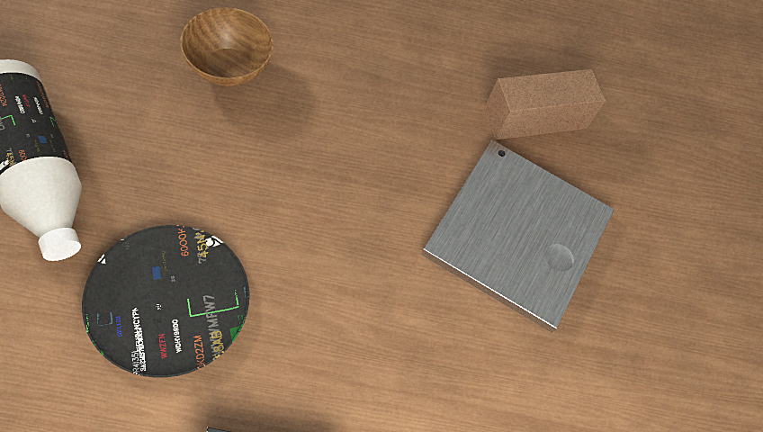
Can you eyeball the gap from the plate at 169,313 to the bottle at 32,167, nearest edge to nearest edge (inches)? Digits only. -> 0.7
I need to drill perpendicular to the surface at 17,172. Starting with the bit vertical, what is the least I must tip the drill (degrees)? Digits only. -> 17
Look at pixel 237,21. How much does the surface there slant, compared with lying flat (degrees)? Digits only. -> 66
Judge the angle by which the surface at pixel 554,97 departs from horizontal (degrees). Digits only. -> 0
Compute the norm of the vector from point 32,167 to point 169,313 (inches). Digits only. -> 6.4
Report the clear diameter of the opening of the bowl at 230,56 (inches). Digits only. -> 3.4
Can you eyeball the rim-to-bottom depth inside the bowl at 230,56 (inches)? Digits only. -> 1.4
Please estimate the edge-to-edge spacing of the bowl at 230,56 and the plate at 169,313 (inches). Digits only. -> 5.8
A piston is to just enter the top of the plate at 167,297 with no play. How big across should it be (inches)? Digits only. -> 5.3
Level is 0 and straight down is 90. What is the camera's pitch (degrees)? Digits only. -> 61
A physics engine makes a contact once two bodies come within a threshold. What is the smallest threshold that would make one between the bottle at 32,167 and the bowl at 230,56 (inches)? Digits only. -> 5.0
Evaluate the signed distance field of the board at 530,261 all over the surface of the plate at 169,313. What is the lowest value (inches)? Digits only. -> 6.4
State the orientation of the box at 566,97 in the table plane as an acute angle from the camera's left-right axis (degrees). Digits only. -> 13
